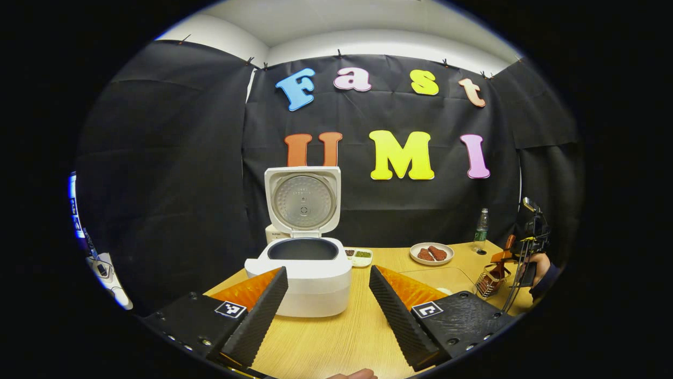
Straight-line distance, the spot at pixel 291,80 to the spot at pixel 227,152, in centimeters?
64.2 cm
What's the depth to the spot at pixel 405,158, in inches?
32.9 in
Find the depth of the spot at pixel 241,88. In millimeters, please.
776 mm
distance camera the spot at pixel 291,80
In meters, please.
0.865 m
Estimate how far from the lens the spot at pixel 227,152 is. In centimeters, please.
76.5 cm
